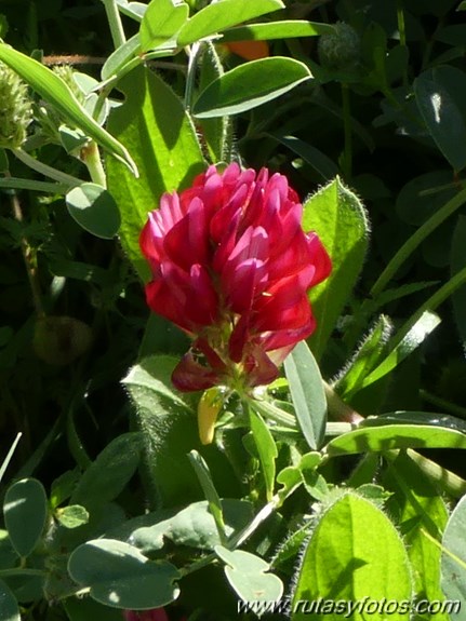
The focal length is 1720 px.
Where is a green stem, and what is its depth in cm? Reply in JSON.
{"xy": [28, 258], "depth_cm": 33.6}
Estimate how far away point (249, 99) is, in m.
0.284
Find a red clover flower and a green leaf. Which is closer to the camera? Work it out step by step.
Red clover flower: pixel (234, 275), depth ≈ 25.4 cm
Green leaf: pixel (150, 153), depth ≈ 29.4 cm
Depths: 25.4 < 29.4
Answer: red clover flower
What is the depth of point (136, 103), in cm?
29.2
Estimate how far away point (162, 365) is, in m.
0.285
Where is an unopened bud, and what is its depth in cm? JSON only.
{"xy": [209, 414], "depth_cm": 27.1}
